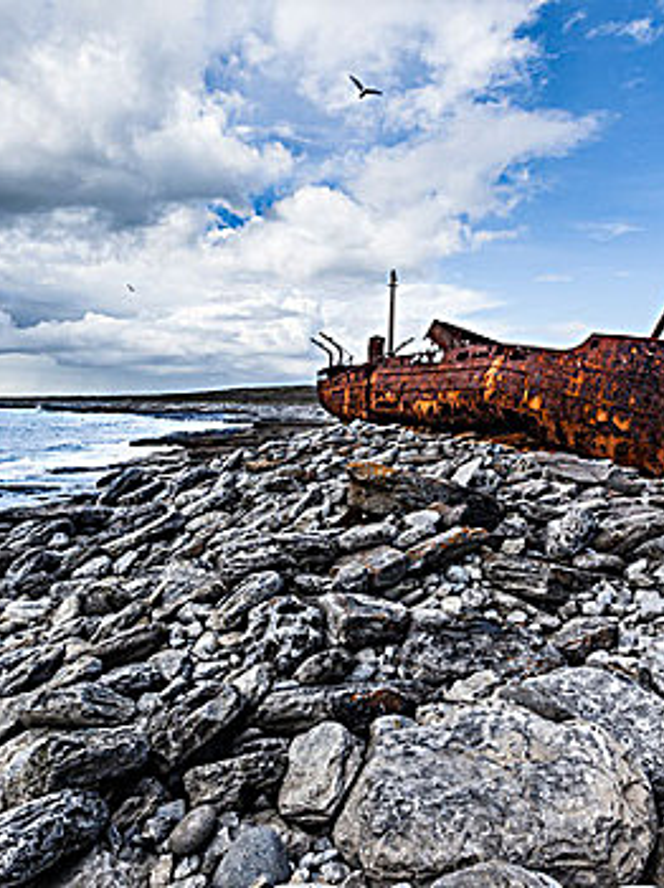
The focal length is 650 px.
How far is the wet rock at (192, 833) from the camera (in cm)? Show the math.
Edge pixels: (216, 807), (172, 854)
Actual span ≈ 32.0 cm
Span in the image = √((216 - 172)² + (854 - 807)²) = 64 px
Depth = focal length × actual span / span in the image = 650 × 32.0 / 64 = 325.0 cm
